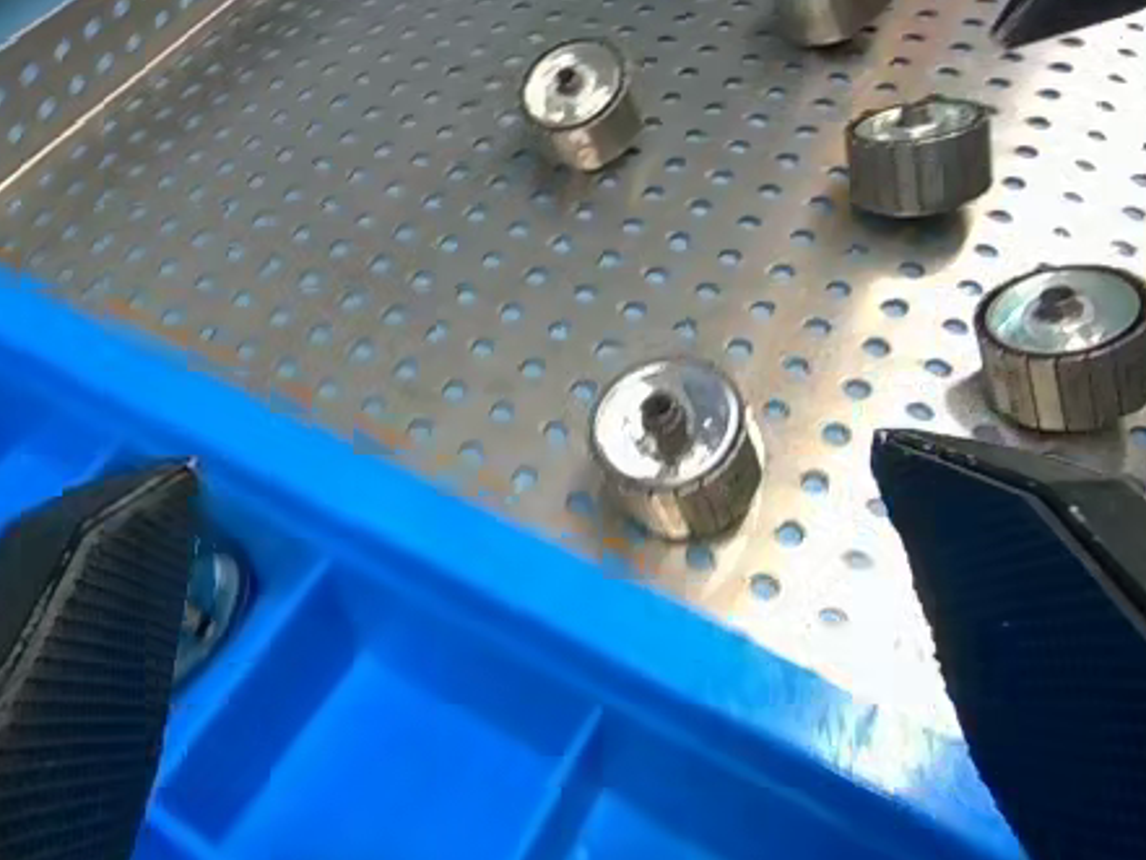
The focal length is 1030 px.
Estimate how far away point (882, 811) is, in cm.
13.2
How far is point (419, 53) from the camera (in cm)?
38.2
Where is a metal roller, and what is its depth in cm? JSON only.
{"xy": [1069, 336], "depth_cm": 22.7}
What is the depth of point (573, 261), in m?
0.302
